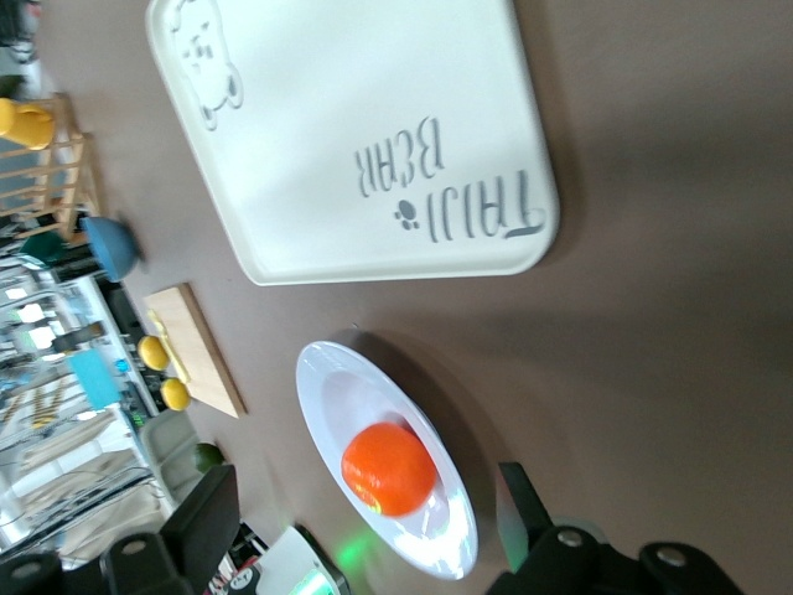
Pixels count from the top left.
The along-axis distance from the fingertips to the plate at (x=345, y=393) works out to 25.9 cm.
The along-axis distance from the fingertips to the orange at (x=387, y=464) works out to 17.2 cm.
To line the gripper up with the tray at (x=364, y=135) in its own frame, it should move 0.9 cm to the left and 14.4 cm up.
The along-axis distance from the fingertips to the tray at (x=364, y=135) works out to 14.9 cm.
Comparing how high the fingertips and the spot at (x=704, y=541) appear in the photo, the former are higher.
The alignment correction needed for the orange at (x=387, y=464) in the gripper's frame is 0.4 cm to the right and 7.9 cm down.
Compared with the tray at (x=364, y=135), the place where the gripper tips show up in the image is lower.
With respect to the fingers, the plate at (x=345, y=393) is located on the left.
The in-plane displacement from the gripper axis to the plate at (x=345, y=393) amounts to 3.5 cm to the left and 5.4 cm down.
